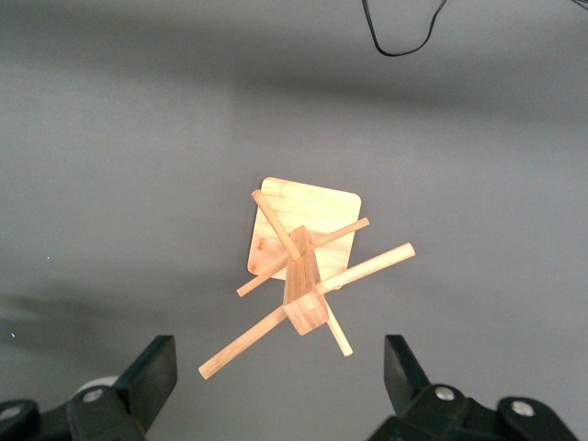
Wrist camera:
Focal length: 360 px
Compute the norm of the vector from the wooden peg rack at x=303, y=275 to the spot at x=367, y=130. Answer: 36.0 cm
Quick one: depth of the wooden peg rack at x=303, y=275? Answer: 29.8 cm
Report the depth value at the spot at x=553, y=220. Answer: 60.0 cm
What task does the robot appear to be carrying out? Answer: The robot appears to be approaching a wooden object on a grey surface, possibly to grasp it.
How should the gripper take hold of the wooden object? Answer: It should close gently around the central post or one of the rods, taking care not to strike the other protruding rods.
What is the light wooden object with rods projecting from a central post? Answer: It appears to be a wooden peg stand, such as a mug rack, with a flat base.
